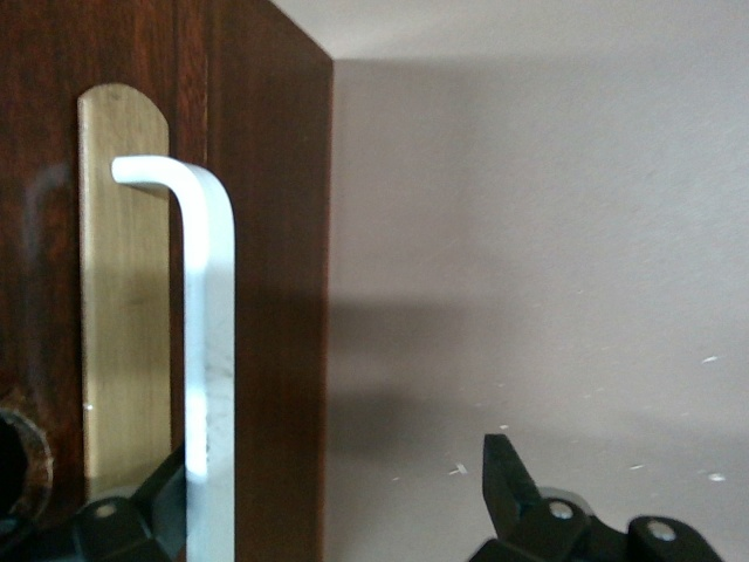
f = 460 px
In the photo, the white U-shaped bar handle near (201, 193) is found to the left of the gripper.
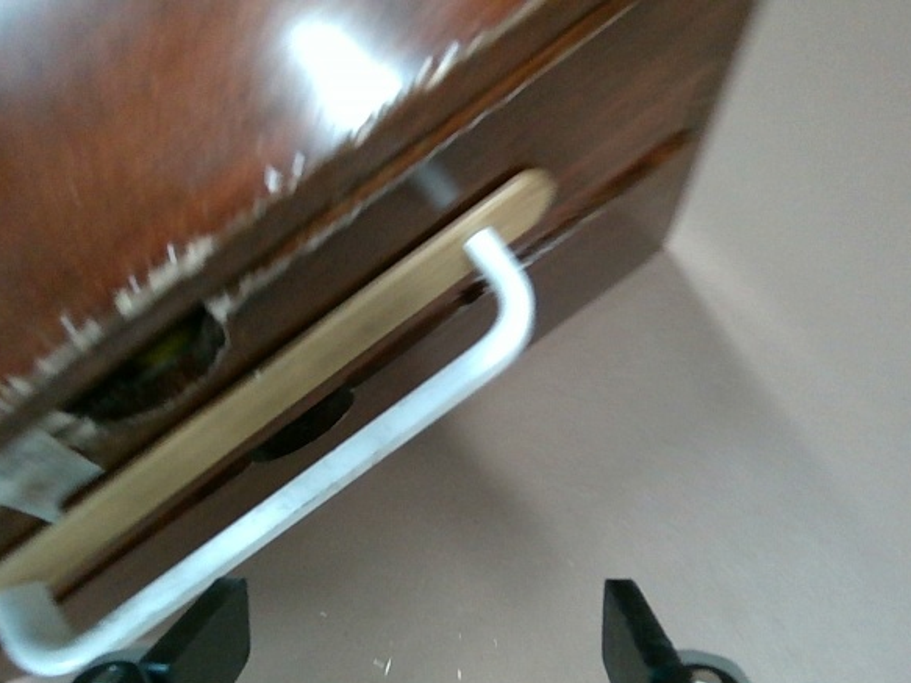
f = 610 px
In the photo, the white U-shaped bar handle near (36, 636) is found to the left of the gripper.
